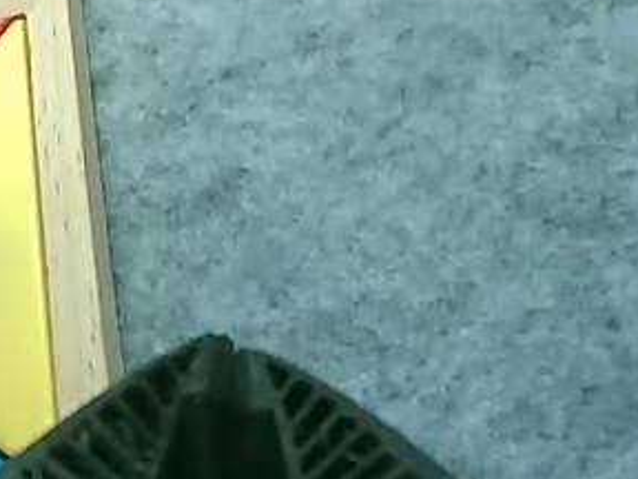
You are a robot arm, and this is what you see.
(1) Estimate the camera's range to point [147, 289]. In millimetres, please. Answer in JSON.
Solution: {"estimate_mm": 181}
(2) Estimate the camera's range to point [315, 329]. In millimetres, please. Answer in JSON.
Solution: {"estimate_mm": 172}
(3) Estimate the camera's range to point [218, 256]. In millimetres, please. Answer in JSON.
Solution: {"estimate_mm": 181}
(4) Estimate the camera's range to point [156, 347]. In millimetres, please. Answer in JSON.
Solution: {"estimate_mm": 176}
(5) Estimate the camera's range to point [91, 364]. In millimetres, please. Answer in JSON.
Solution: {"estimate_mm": 169}
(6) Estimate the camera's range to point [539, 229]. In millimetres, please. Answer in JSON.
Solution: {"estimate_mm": 170}
